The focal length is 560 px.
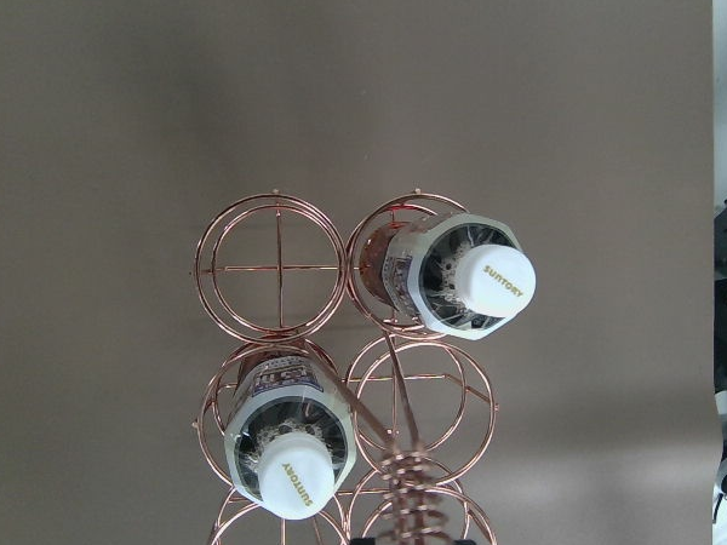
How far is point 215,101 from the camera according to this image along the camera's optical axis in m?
0.477

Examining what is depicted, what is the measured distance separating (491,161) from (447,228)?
265 mm

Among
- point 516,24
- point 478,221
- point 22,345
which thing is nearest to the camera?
point 478,221

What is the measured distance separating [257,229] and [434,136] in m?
0.176

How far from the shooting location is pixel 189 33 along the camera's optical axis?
0.473 m

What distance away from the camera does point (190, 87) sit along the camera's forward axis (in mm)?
475

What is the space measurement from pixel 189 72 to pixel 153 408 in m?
0.285

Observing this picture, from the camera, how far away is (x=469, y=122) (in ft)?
1.647

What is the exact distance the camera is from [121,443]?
0.478m

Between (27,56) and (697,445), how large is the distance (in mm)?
689

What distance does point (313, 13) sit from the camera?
48.4cm

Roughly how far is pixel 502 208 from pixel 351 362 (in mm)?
193

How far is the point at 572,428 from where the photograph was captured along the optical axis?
1.712ft

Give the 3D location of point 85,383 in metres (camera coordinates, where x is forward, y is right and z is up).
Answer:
(0.474, -0.231, -0.092)

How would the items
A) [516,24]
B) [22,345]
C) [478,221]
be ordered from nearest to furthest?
[478,221], [22,345], [516,24]

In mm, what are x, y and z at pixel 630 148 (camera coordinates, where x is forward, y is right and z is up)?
(519, 248, 115)

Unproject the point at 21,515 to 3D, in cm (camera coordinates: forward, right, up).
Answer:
(47.1, -28.4, -20.2)

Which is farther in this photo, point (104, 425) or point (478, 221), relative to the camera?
point (104, 425)

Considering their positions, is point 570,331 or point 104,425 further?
point 570,331

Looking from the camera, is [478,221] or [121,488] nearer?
[478,221]

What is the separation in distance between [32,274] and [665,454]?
58.9cm

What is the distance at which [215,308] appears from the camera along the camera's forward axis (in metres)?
0.484

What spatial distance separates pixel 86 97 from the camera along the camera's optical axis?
1.529 feet
